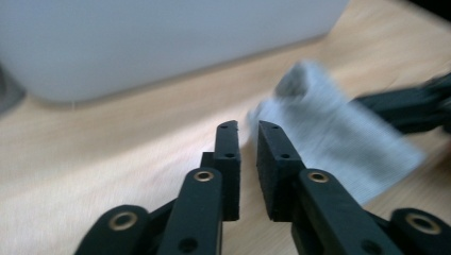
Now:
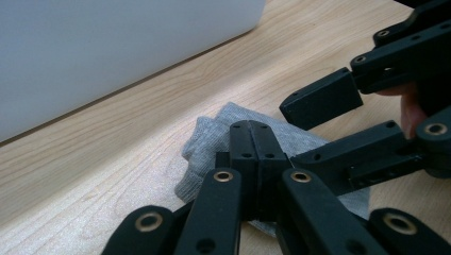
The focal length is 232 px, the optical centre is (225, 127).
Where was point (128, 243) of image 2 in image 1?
on the gripper
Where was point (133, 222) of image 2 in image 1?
on the gripper
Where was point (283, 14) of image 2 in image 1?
[348, 29]
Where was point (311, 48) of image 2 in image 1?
[374, 60]
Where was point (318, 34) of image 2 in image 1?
[381, 49]
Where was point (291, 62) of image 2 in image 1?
[357, 68]
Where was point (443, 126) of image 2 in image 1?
out of view
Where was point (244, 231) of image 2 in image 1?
hidden
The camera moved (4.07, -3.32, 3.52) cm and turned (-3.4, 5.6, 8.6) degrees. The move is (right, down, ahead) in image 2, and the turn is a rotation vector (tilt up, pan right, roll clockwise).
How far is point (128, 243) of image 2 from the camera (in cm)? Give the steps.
Match in image 1: it moves with the camera, so can't triangulate
Estimated depth ≈ 5.1 cm
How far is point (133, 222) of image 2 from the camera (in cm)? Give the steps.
Match in image 1: it moves with the camera, so can't triangulate
Estimated depth ≈ 5.7 cm
